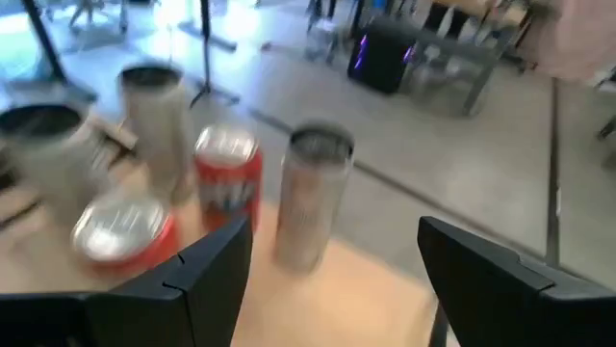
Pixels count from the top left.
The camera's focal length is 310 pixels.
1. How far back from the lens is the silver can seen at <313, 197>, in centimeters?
25.0
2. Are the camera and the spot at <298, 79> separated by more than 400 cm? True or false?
False.
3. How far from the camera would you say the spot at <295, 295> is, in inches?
12.6
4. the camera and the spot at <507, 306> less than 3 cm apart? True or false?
False.
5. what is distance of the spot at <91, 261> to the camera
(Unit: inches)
7.5
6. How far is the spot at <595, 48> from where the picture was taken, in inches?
136.3
